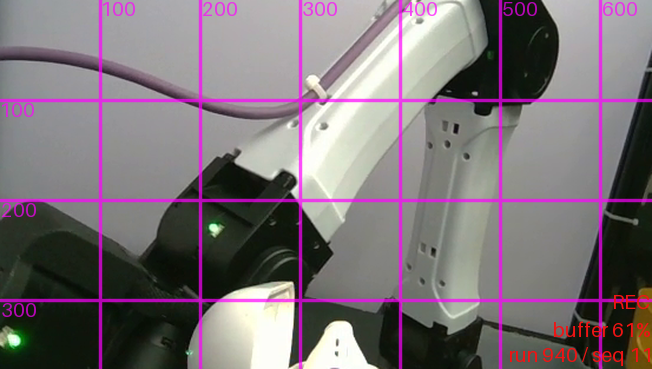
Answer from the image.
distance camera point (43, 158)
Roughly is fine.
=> Looks like 86 centimeters.
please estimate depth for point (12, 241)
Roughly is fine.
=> It's about 19 centimeters away.
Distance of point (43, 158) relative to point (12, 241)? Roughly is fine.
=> Somewhere around 76 centimeters.
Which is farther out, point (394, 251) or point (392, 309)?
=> It's point (394, 251).
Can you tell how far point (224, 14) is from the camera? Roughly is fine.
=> Around 77 centimeters.
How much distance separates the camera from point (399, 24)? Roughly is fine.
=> Depth: 31 centimeters.
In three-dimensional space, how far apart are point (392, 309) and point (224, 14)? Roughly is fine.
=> approx 52 centimeters
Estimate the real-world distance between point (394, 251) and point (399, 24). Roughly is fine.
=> My estimate is 53 centimeters.
